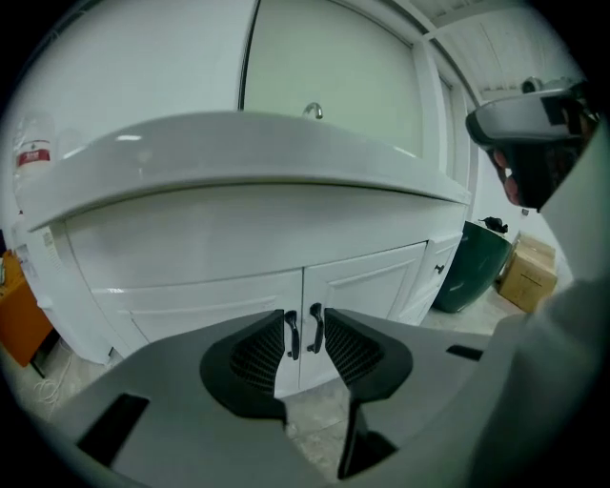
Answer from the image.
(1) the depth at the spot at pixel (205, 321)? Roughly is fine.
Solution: 0.14 m
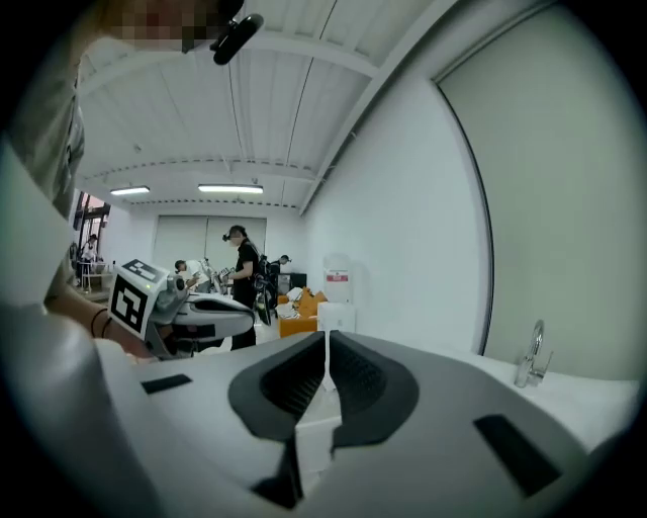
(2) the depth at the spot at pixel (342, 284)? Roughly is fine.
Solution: 1.37 m
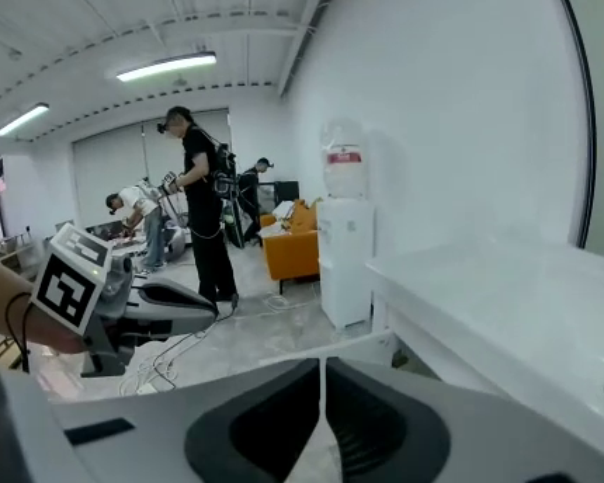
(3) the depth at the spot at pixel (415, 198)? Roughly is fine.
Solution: 0.93 m
